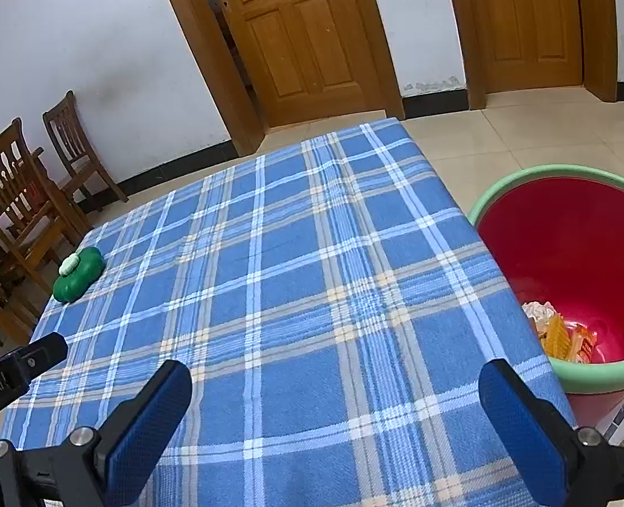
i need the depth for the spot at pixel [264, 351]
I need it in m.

Around 0.24 m.

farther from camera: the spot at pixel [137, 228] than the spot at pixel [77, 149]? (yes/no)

No.

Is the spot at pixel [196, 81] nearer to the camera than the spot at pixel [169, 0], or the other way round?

I'd say the spot at pixel [169, 0].

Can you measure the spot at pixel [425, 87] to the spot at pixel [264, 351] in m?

It comes to 1.74 m.

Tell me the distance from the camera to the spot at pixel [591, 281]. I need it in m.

0.35 m from the camera.

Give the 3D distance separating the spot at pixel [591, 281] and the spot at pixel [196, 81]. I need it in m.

About 1.97 m, straight-line.

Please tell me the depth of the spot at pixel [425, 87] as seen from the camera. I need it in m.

Estimated at 1.59 m.

